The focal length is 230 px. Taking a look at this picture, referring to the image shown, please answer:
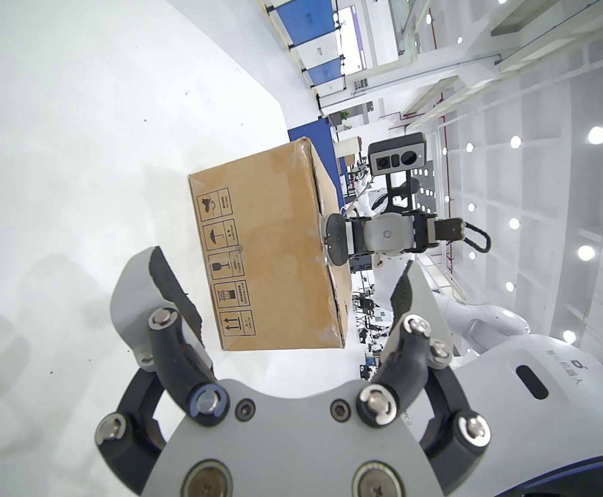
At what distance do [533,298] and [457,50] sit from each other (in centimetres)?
533.9

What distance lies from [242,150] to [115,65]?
26.4 cm

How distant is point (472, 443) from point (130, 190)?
0.275m

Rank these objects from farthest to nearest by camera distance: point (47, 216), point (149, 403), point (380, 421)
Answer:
point (47, 216) → point (149, 403) → point (380, 421)

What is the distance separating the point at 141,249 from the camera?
208 millimetres

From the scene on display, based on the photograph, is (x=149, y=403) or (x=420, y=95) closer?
(x=149, y=403)

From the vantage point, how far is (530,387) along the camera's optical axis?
0.340 metres

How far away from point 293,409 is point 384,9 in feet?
25.773

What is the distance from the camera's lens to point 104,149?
0.186 metres

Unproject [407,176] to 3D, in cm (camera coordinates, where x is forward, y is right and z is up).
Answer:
(29.5, 15.2, 10.3)

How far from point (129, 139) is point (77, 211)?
3.76 inches

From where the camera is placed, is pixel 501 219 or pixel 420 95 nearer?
pixel 501 219

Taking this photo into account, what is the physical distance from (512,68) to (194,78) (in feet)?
19.351

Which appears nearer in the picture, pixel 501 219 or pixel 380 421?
pixel 380 421

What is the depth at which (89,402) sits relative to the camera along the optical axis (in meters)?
0.145

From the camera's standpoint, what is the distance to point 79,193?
0.163m

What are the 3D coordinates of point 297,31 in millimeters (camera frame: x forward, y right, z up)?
(4138, 107, 4322)

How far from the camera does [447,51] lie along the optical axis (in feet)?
13.802

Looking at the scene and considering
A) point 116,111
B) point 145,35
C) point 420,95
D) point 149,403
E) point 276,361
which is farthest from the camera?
point 420,95

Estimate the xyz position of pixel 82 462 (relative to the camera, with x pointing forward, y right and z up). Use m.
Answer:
(0.130, -0.139, -0.139)

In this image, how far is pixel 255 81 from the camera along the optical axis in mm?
586

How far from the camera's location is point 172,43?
0.949 feet

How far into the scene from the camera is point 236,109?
458 mm
